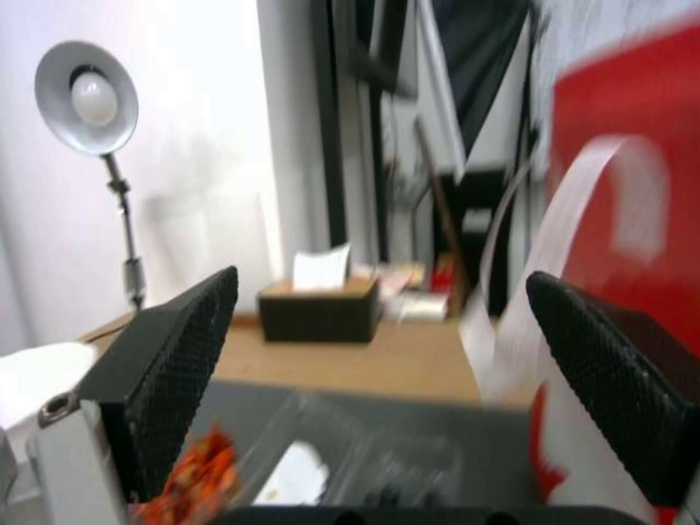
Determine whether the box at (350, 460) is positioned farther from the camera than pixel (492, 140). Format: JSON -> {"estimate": false}
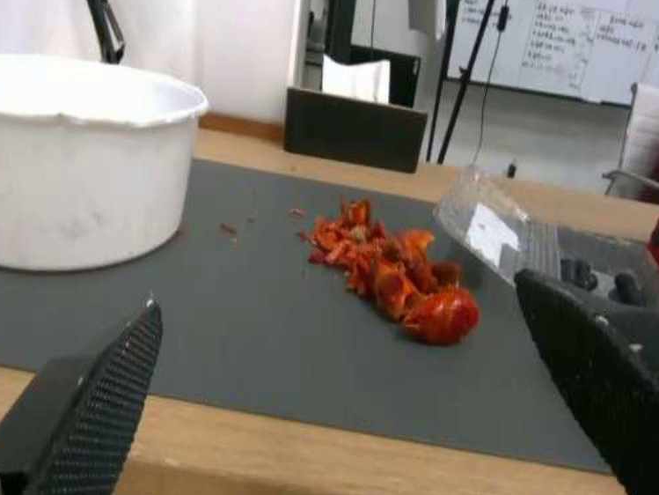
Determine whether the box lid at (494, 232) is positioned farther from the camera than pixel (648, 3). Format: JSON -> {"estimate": false}
